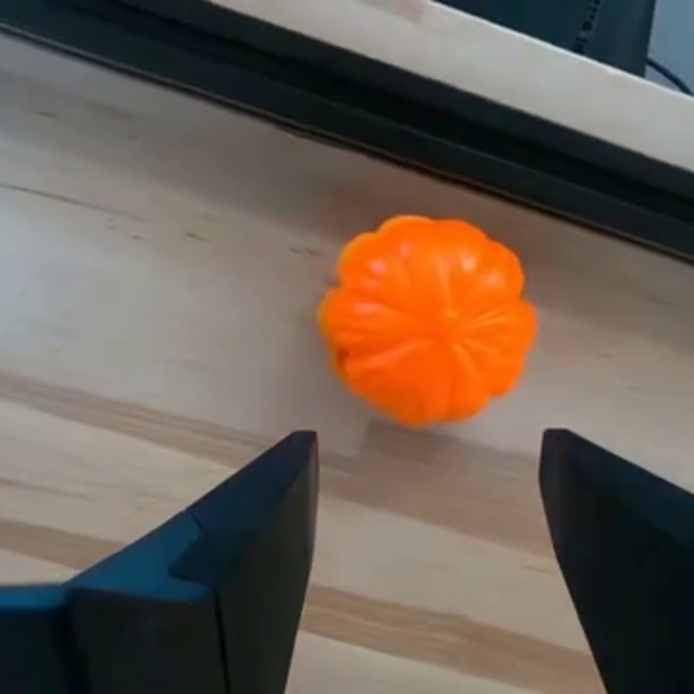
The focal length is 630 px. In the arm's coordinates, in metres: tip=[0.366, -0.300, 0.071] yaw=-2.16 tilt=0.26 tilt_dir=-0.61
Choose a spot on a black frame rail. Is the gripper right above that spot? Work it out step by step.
Black frame rail: pixel (521, 143)
Going straight down, the gripper lands at: (420, 410)
Offset right in the picture ≈ 0.029 m
Offset up in the picture ≈ 0.069 m
Picture right, in the arm's axes = (cos(yaw), sin(yaw)) = (cos(-2.16), sin(-2.16)) = (-0.556, -0.831)
Picture up, in the arm's axes = (-sin(yaw), cos(yaw)) = (0.831, -0.556)
Move = offset right · picture right + offset up · picture up = 0.029 · (-0.556, -0.831) + 0.069 · (0.831, -0.556) = (0.041, -0.062) m
Target = tip + move = (0.366, -0.300) + (0.041, -0.062) = (0.407, -0.362) m
Length of the move = √(0.041² + (-0.062)²) = 0.074 m
Lined up (within 0.02 m)? 0.074 ≥ 0.02, so no
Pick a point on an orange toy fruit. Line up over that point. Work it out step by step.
Orange toy fruit: pixel (428, 319)
Going straight down, the gripper lands at: (420, 410)
Offset right in the picture ≈ 0.001 m
Offset up in the picture ≈ 0.021 m
Picture right, in the arm's axes = (cos(yaw), sin(yaw)) = (cos(-2.16), sin(-2.16)) = (-0.556, -0.831)
Picture up, in the arm's axes = (-sin(yaw), cos(yaw)) = (0.831, -0.556)
Move = offset right · picture right + offset up · picture up = 0.001 · (-0.556, -0.831) + 0.021 · (0.831, -0.556) = (0.017, -0.013) m
Target = tip + move = (0.366, -0.300) + (0.017, -0.013) = (0.383, -0.313) m
Length of the move = √(0.017² + (-0.013)²) = 0.021 m
Lined up already (within 0.02 m)? 0.021 ≥ 0.02, so no
